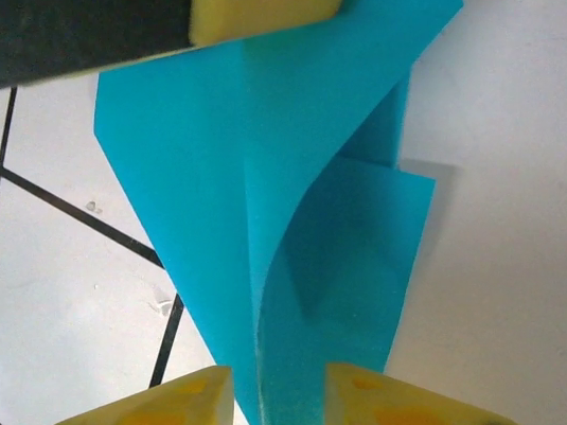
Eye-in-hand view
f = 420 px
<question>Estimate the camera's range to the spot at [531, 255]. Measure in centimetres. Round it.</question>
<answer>Maybe 9 cm.</answer>
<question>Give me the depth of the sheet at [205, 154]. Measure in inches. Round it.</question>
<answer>Depth: 5 in.</answer>
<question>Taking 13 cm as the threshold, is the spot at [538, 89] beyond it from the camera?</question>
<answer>no</answer>
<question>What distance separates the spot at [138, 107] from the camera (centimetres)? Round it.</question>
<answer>About 13 cm.</answer>
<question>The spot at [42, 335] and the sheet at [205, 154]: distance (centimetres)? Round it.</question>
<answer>Around 10 cm, point to point.</answer>
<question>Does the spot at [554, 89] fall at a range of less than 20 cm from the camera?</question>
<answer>yes</answer>
